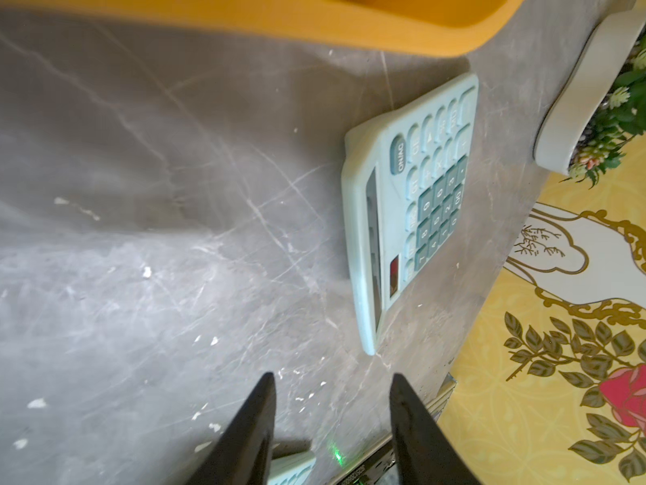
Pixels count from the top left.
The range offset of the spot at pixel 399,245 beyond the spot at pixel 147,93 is 7.8 cm.
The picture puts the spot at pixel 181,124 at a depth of 9.7 cm.
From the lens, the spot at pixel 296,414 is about 23.1 cm away.
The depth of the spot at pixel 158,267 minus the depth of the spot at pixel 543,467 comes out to -36.0 cm.
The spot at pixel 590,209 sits 41.7 cm from the camera.
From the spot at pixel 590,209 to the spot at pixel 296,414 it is 51.8 cm.
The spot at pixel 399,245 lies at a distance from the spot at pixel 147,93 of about 13.8 cm.
